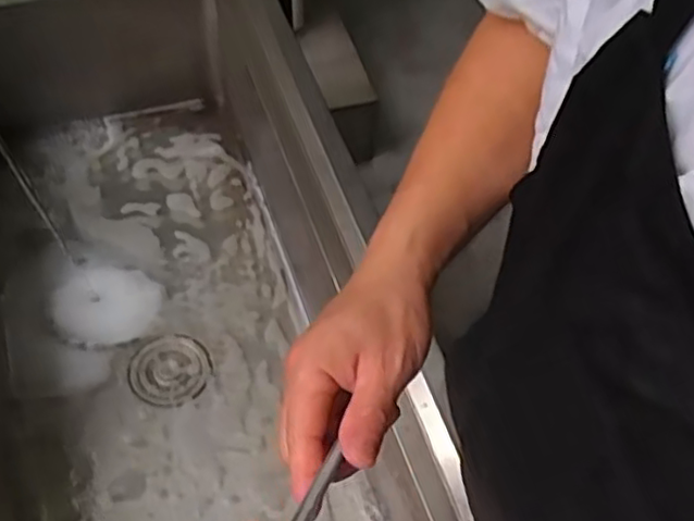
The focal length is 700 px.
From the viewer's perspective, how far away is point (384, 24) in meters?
2.079

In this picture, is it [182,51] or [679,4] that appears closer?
[679,4]

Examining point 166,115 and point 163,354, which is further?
point 166,115

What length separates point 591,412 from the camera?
0.279 metres

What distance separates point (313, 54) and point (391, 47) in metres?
0.380

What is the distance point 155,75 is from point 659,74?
39.13 inches

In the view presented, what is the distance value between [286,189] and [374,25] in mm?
1188

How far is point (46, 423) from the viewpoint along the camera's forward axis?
2.869 feet

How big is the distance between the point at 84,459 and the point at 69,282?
248mm

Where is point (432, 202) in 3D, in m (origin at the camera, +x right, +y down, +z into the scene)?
(0.049, -0.031, 0.414)

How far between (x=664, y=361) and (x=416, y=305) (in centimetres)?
16.2

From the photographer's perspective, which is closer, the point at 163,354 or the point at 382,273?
the point at 382,273

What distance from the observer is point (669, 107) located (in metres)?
0.246

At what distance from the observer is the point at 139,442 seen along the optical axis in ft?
2.801

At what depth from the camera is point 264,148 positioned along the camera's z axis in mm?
1085

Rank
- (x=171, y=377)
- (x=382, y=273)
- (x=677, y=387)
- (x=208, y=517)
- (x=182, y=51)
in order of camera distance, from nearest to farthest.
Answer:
(x=677, y=387) < (x=382, y=273) < (x=208, y=517) < (x=171, y=377) < (x=182, y=51)

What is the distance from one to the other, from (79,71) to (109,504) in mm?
629

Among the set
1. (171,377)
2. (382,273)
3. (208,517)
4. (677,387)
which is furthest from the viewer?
(171,377)

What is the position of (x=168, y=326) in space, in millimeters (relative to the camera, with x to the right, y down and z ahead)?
(-246, 95, 958)

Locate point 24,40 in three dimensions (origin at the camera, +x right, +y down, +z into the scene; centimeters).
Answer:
(-44.0, -29.1, 100.6)

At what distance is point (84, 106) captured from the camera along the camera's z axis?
111.9cm

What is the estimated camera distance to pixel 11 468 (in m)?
0.841

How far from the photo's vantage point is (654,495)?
257 mm
